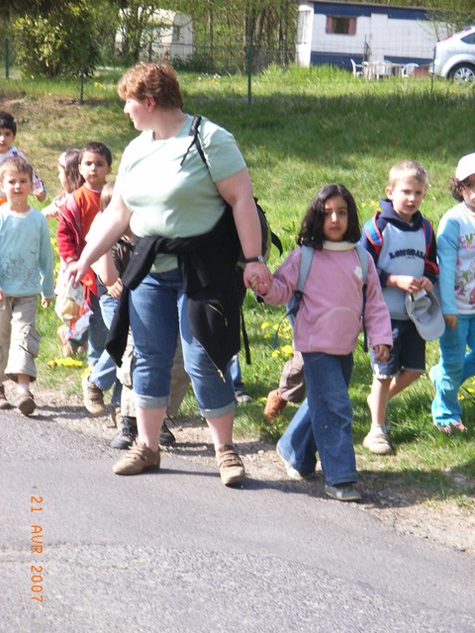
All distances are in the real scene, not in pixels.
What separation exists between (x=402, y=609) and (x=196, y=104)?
1782 centimetres

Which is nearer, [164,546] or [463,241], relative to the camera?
[164,546]

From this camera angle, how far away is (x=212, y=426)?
17.3ft

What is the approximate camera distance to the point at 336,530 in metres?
4.64

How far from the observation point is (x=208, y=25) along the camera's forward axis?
159ft

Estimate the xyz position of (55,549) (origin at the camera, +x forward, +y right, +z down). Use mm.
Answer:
(4250, -770, 988)

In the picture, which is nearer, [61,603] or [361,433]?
[61,603]

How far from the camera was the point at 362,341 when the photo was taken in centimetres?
766

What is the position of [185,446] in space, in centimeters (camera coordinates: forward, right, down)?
(598, -31, 78)

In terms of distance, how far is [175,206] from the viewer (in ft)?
15.9

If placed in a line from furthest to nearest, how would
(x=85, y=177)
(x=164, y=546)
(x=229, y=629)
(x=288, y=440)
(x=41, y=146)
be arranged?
1. (x=41, y=146)
2. (x=85, y=177)
3. (x=288, y=440)
4. (x=164, y=546)
5. (x=229, y=629)

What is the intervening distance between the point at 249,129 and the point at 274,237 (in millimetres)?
13184

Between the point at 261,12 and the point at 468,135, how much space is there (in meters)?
34.4

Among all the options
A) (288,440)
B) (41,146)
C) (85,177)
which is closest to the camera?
(288,440)

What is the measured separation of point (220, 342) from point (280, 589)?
1436 mm

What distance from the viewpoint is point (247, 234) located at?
4.84m

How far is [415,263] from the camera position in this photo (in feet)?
18.7

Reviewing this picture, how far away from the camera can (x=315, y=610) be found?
3.76 metres

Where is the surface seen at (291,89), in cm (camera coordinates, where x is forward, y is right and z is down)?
(2267, 122, -514)

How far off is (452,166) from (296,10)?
35.8 metres

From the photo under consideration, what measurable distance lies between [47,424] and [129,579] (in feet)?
8.36

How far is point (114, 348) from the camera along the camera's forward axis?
5.30 metres

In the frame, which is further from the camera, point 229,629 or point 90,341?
point 90,341
